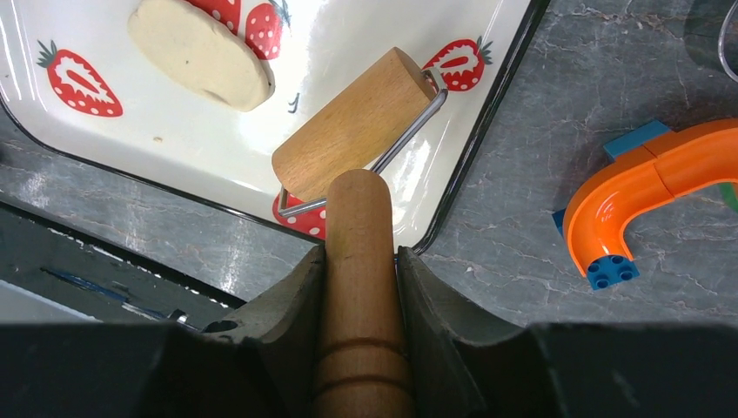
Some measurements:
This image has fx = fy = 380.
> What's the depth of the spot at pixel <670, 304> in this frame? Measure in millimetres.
293 millimetres
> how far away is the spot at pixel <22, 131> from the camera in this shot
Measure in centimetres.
32.5 centimetres
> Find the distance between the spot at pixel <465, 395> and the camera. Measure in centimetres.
5.9 centimetres
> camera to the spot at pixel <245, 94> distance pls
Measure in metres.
0.261 metres
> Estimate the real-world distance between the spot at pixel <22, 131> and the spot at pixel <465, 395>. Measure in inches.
16.7 inches
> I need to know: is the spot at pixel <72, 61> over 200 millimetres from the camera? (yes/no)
Yes
